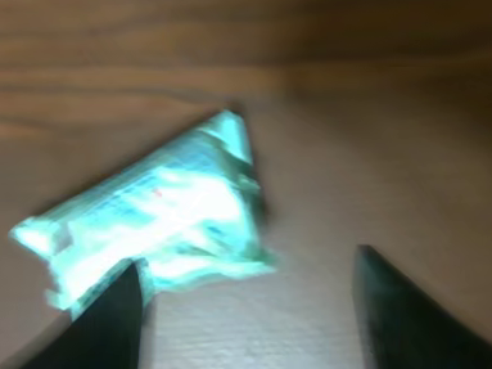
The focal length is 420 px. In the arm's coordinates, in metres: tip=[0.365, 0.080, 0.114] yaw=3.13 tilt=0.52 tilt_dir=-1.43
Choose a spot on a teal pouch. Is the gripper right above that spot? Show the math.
Teal pouch: pixel (168, 215)
Where the gripper would land: (258, 229)
Gap right in the image ≈ -0.041 m
Gap up in the image ≈ 0.006 m
Image right, in the arm's axes = (cos(yaw), sin(yaw)) = (cos(3.13), sin(3.13)) = (-1.000, 0.012)
Image up, in the arm's axes = (-sin(yaw), cos(yaw)) = (-0.012, -1.000)
Move = gap right * image right + gap up * image up = -0.041 * (-1.000, 0.012) + 0.006 * (-0.012, -1.000) = (0.041, -0.006) m
New position = tip + move = (0.365, 0.080) + (0.041, -0.006) = (0.406, 0.074) m
Distance to move = sqrt(0.041^2 + (-0.006)^2) = 0.041 m
Lined up (within 0.02 m)? 0.041 >= 0.02, so no
